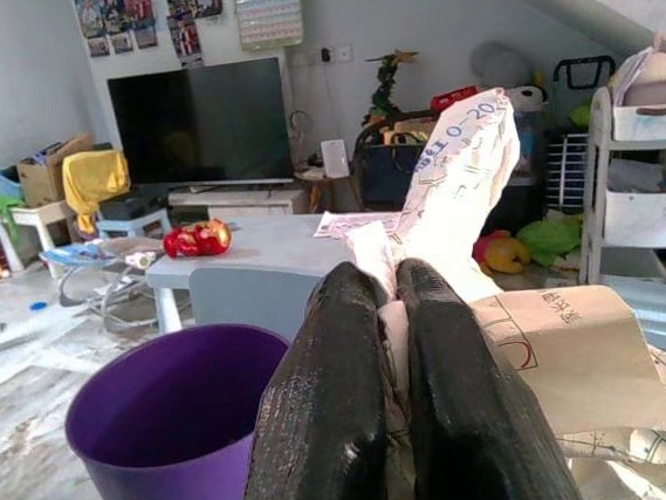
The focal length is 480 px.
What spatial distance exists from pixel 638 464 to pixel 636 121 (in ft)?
4.704

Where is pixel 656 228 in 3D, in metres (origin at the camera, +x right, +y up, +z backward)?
(0.861, 0.057, -1.261)

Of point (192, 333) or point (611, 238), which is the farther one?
point (611, 238)

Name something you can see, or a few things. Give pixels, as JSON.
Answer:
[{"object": "bin", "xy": [171, 423]}]

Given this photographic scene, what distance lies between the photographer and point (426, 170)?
0.122 metres

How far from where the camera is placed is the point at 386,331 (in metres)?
0.072

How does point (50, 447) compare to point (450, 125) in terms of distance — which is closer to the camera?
point (450, 125)

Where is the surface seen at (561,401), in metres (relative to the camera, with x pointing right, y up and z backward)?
(0.036, -0.024, -0.074)

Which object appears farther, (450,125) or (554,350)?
(450,125)

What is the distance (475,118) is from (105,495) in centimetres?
52.8

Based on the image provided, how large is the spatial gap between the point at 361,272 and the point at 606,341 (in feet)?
0.132

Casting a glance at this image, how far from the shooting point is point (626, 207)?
1.270m

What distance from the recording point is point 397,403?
2.63 inches

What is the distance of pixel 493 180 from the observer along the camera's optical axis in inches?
4.85

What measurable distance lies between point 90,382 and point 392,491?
63.5cm

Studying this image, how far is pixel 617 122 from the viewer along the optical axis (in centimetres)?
125.4

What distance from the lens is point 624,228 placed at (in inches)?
50.84

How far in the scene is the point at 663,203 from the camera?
4.044 ft
